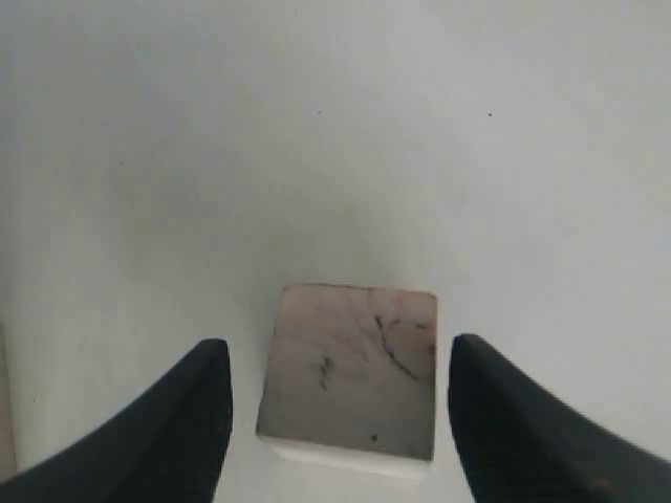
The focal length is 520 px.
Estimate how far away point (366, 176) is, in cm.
20.8
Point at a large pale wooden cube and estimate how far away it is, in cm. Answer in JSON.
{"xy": [348, 400], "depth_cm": 12.3}
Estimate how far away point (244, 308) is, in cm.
18.0
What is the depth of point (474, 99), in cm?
22.6
